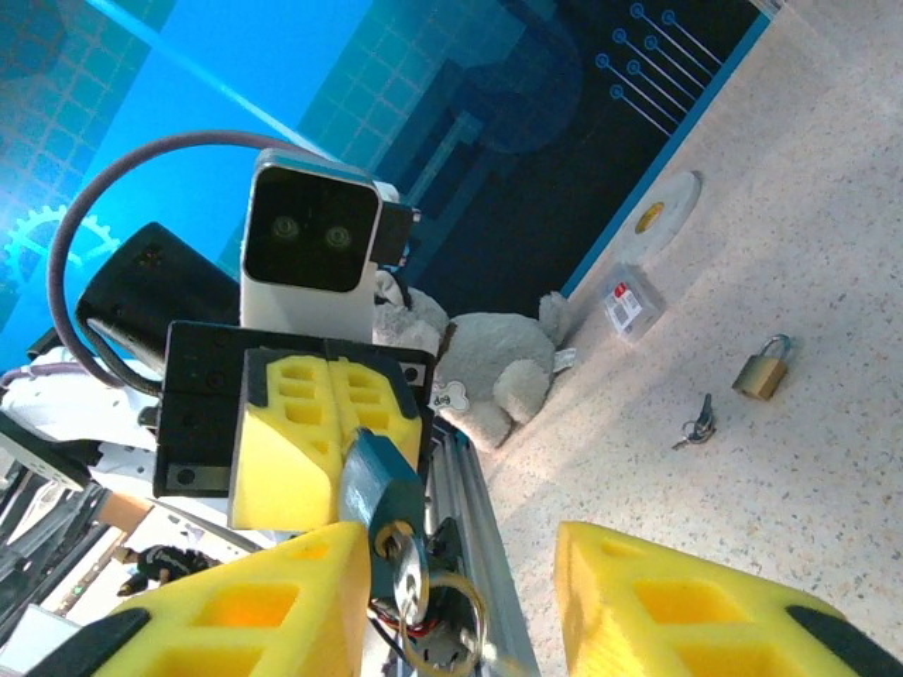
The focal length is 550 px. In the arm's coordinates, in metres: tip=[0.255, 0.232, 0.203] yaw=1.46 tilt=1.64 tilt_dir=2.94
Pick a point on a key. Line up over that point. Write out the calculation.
Key: at (409, 571)
Going straight down, the gripper lands: below the image
Gap right in the image ≈ -0.012 m
Gap up in the image ≈ 0.003 m
Image right, in the arm's axes = (cos(yaw), sin(yaw)) = (cos(1.46), sin(1.46)) = (0.111, 0.994)
Image up, in the arm's axes = (-sin(yaw), cos(yaw)) = (-0.994, 0.111)
Move = gap right · image right + gap up · image up = -0.012 · (0.111, 0.994) + 0.003 · (-0.994, 0.111) = (-0.004, -0.012) m
Goal = tip + move = (0.255, 0.232) + (-0.004, -0.012) = (0.251, 0.220) m
Distance to move = √((-0.004)² + (-0.012)²) = 0.013 m
Lined up to begin with (within 0.02 m)? 0.013 < 0.02, so yes
